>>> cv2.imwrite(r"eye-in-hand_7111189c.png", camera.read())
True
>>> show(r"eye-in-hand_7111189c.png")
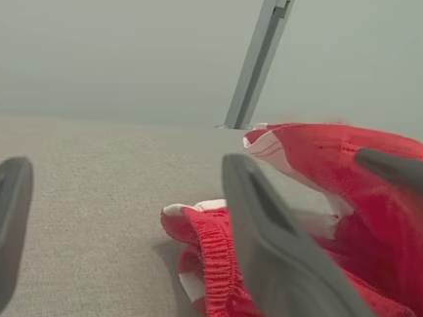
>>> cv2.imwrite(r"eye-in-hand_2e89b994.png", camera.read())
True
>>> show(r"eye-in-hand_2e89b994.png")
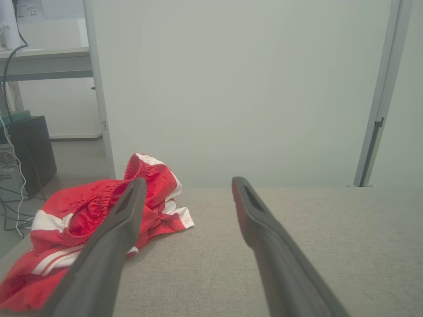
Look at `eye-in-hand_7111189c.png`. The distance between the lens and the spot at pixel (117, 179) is 15.9 inches.
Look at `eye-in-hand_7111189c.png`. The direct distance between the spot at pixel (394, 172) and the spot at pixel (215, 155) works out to 10.4 inches.
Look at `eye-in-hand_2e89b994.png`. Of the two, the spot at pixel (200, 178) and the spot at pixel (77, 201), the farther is the spot at pixel (200, 178).
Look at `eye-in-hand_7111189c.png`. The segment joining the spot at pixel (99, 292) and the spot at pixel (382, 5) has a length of 35.7 inches.
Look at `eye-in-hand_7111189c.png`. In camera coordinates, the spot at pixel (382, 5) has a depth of 39.4 inches.
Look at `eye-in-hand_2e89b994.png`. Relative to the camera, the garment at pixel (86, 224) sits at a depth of 10.3 inches.
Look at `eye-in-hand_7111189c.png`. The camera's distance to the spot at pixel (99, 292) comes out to 11.1 inches.
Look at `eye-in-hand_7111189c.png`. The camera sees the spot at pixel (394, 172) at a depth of 10.5 inches.
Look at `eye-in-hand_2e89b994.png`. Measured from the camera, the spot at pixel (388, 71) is 30.0 inches away.
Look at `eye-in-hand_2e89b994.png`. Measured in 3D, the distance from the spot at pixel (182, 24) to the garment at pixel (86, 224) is 26.3 inches.
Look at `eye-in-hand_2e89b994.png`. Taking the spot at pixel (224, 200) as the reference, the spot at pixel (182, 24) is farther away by 8.4 inches.
